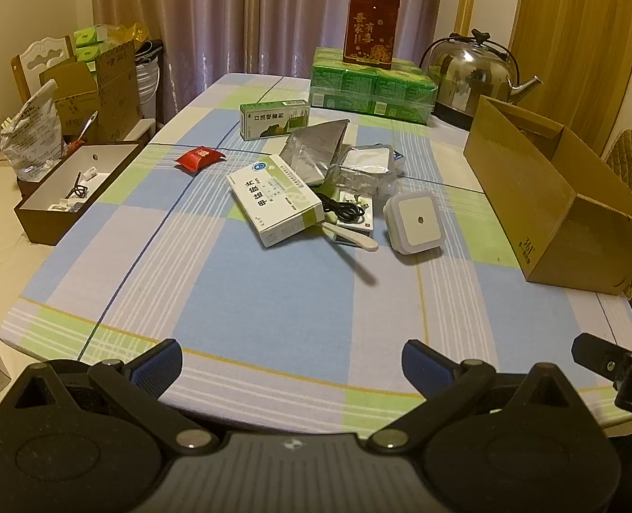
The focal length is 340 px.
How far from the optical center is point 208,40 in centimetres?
131.5

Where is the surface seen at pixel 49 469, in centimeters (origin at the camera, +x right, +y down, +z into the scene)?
(-4.8, 3.9, 3.7)

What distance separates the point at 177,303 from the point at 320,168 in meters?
0.23

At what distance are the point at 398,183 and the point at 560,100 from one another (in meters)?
0.74

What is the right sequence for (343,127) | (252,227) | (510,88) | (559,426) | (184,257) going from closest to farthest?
(559,426), (184,257), (252,227), (343,127), (510,88)

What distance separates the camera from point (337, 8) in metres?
1.25

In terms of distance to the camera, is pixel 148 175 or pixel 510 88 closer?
pixel 148 175

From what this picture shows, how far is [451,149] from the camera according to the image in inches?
22.86

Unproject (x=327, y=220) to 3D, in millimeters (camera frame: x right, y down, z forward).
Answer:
(13, -39, 357)

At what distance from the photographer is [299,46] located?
137.1 cm

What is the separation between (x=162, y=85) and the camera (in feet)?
4.77

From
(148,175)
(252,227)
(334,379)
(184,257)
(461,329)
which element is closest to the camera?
(334,379)

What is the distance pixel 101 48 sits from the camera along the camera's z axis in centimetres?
96.1

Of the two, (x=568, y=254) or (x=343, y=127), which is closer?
(x=568, y=254)

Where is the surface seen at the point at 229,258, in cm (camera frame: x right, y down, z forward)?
(-8.4, 0.2, 31.9)

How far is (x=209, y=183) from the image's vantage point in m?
0.41

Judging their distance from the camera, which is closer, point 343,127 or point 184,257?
point 184,257

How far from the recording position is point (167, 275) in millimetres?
293

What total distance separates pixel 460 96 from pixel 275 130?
445 millimetres

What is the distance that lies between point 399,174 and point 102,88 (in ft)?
3.44

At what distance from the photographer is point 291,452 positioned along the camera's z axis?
0.184ft

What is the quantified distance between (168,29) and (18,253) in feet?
4.26

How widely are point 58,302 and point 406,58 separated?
164.5cm
